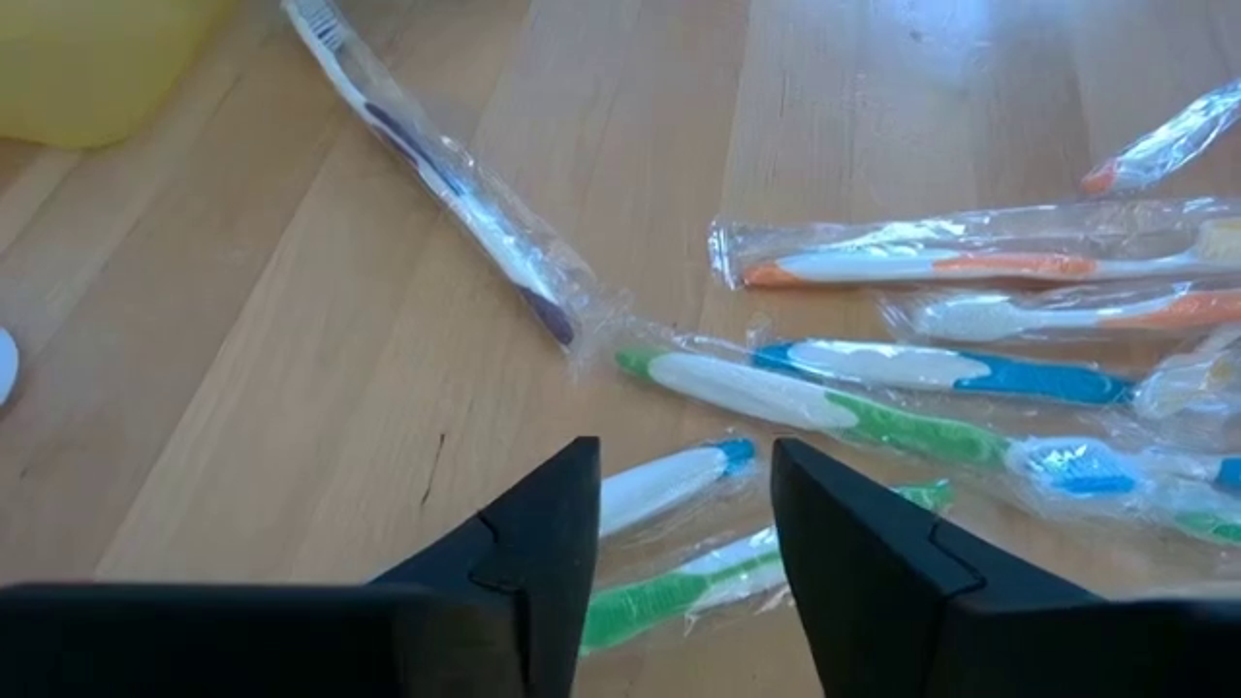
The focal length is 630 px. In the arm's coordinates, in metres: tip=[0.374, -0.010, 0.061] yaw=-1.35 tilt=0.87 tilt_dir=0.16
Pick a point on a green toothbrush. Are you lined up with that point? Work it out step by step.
Green toothbrush: at (733, 572)
Spot straight below the gripper: (646, 548)
Gap right in the picture ≈ 0.021 m
Gap up in the picture ≈ -0.008 m
Picture right, in the arm's axes = (cos(yaw), sin(yaw)) = (cos(-1.35), sin(-1.35)) = (0.219, -0.976)
Picture up, in the arm's axes = (-sin(yaw), cos(yaw)) = (0.976, 0.219)
Move = gap right · picture right + gap up · picture up = 0.021 · (0.219, -0.976) + (-0.008) · (0.976, 0.219) = (-0.003, -0.022) m
Goal = tip + move = (0.374, -0.010) + (-0.003, -0.022) = (0.371, -0.032) m
Length of the move = √((-0.003)² + (-0.022)²) = 0.022 m
Lined up (within 0.02 m)? 0.022 ≥ 0.02, so no
